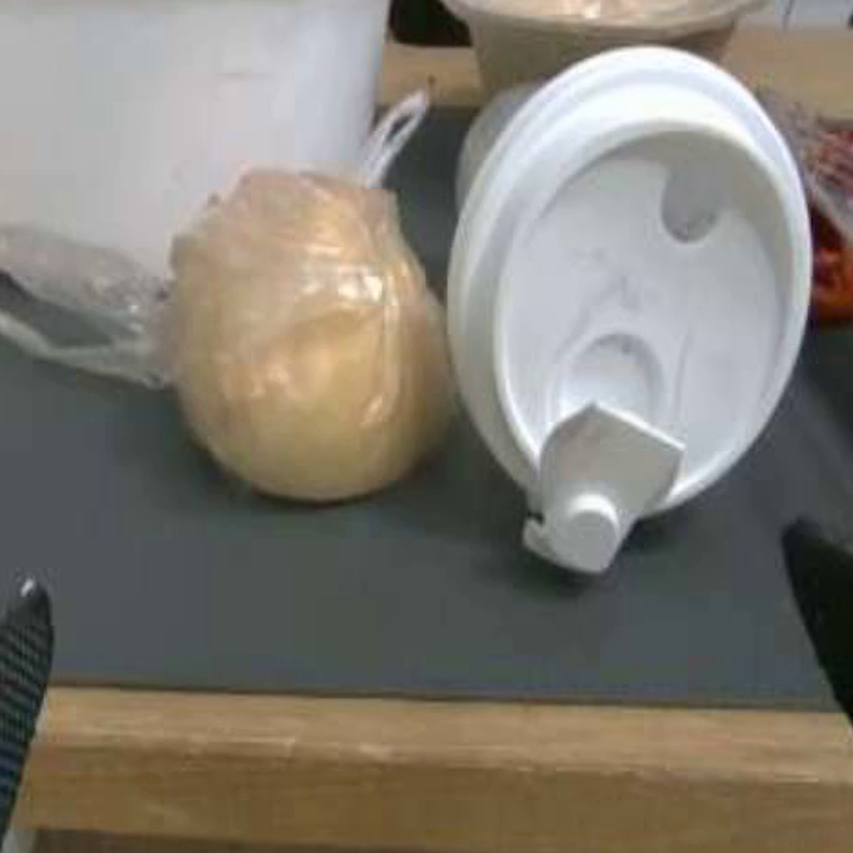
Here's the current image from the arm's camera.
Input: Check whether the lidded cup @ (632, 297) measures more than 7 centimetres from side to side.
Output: yes
